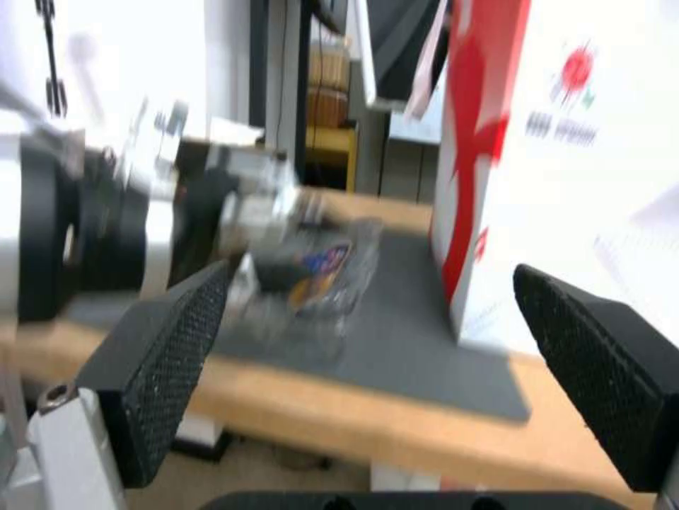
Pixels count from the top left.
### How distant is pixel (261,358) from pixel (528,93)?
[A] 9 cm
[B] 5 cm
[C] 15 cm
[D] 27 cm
[D]

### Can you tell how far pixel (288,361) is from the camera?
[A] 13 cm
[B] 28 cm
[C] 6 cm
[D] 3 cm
[B]

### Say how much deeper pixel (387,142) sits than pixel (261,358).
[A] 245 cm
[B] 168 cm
[A]

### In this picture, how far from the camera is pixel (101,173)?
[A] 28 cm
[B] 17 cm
[B]

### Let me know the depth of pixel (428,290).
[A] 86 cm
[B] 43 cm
[B]

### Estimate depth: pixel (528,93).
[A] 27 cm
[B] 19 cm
[A]

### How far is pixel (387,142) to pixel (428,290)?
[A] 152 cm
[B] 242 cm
[B]

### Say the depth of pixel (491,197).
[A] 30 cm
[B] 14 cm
[A]

